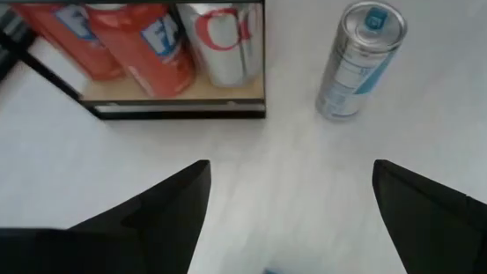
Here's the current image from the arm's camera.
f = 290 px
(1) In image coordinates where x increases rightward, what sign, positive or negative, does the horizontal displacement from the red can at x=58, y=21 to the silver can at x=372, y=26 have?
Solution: Positive.
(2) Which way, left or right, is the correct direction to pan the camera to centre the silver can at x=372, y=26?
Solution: Right.
